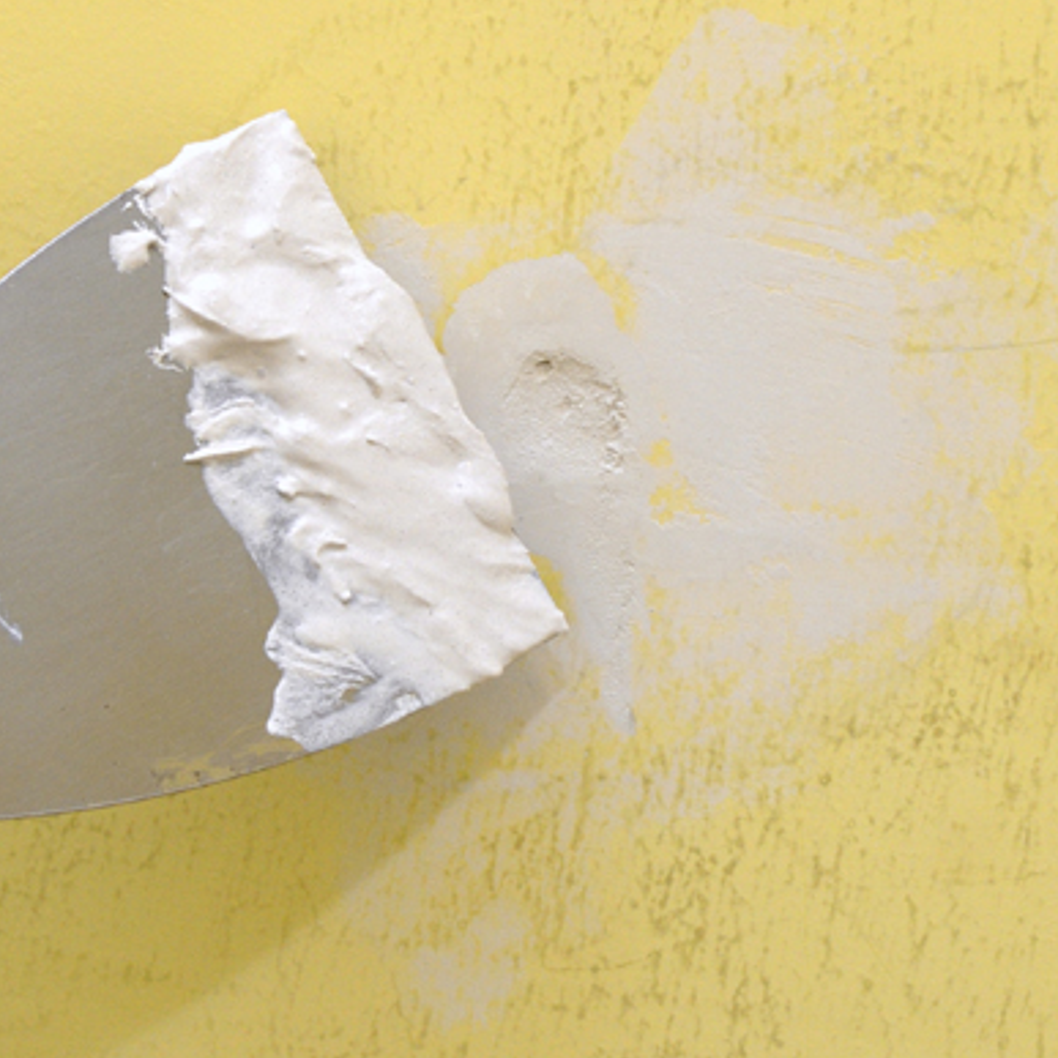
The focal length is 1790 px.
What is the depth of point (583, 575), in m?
0.304
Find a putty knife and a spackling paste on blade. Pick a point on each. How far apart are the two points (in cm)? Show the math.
Putty knife: pixel (25, 591), depth ≈ 27.8 cm
Spackling paste on blade: pixel (334, 441), depth ≈ 28.2 cm
Offset in the image plane ≈ 5.3 cm
Depth offset = 28.2 − 27.8 = 0.4 cm
Straight-line distance = √(offset in the image plane² + depth offset²) = √(5.3² + 0.4²) = 5.3 cm
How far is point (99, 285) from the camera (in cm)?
28.6
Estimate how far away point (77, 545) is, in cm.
28.0
